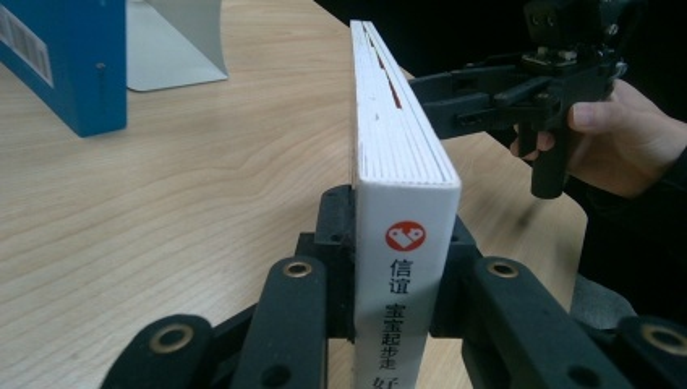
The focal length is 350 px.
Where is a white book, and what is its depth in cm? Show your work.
Position in the image: (407, 182)
Edge pixels: (358, 205), (458, 203)
Apparent size = sqrt((458 - 358)^2 + (205 - 203)^2) = 100 px
Actual size: about 1.9 cm
Distance = focal length * actual size / apparent size = 350 * 1.9 / 100 = 6.7 cm
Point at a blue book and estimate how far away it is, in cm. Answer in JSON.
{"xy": [64, 36], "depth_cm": 17.0}
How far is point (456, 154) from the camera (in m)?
0.400
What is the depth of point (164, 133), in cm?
24.1
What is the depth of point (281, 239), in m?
0.221
